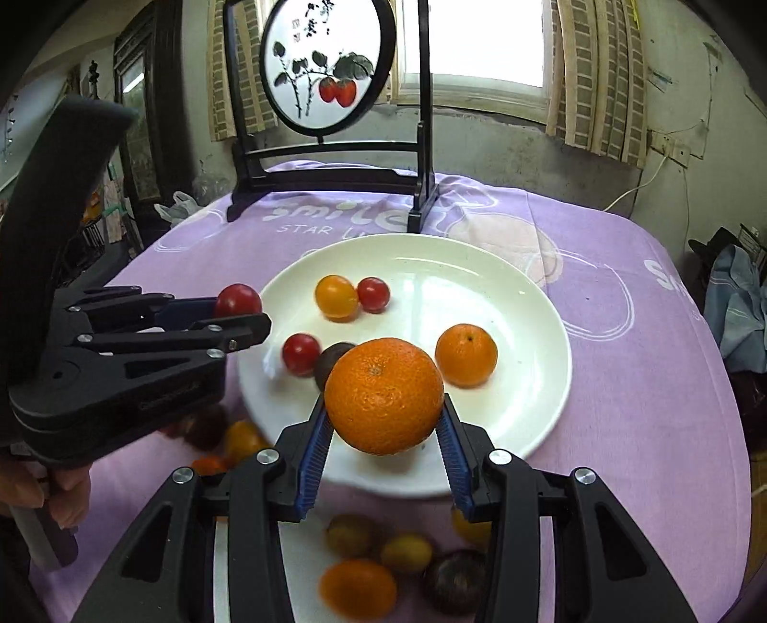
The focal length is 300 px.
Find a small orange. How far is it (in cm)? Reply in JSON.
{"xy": [467, 353], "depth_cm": 18.8}
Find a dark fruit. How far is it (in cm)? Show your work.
Location: (326, 358)
Opposite edges: (315, 381), (343, 342)
Size in the image = √((343 − 315)² + (381 − 342)²) = 48 px
Real size ≈ 3.4 cm
Depth = focal length × real size ÷ size in the image = 300 × 3.4 ÷ 48 = 21.2 cm
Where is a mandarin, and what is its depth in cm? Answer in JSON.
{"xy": [384, 392], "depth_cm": 9.6}
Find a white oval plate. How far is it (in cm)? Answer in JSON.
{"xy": [443, 282], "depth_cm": 28.4}
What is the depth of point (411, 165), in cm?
96.5
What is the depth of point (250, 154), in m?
0.438
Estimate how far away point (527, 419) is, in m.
0.167
